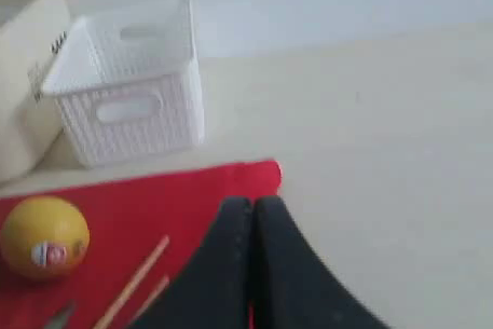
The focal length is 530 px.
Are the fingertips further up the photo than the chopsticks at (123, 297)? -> Yes.
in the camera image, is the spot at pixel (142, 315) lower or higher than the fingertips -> In the camera image, the spot at pixel (142, 315) appears lower than the fingertips.
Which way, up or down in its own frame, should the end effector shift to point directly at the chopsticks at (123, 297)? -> Move down.
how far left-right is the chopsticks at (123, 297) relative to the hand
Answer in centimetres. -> Just about 8.7 centimetres to the left.
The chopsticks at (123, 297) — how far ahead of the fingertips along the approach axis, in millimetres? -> 199 millimetres forward.
